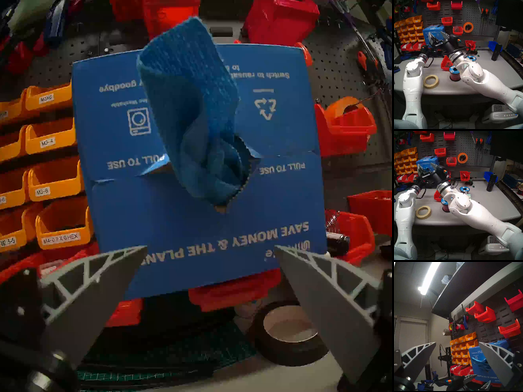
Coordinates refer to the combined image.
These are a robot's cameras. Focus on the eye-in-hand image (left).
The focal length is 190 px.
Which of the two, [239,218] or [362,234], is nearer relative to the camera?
[239,218]

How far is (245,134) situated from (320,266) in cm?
9.8

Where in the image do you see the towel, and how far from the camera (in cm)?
(193,114), 9.4 cm

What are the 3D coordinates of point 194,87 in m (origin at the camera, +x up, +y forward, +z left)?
(0.050, 0.085, 0.001)

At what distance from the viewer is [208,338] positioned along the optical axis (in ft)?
0.87

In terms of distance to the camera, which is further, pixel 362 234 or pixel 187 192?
pixel 362 234

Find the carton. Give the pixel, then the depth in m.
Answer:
(203, 219), 0.139 m

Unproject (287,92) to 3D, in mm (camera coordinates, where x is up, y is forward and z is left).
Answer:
(80, 136, -70)

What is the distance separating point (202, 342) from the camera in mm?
259

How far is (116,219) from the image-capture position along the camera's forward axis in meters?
0.13

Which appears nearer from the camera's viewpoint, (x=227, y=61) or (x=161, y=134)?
(x=161, y=134)

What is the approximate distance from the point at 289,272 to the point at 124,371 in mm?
267

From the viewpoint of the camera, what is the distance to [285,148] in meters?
0.14

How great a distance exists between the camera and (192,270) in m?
0.14

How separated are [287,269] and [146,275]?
0.324 ft

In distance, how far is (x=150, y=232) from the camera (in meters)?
0.14

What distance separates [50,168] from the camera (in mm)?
336

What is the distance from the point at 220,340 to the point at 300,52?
35.6 cm

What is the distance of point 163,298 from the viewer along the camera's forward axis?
32.8 cm
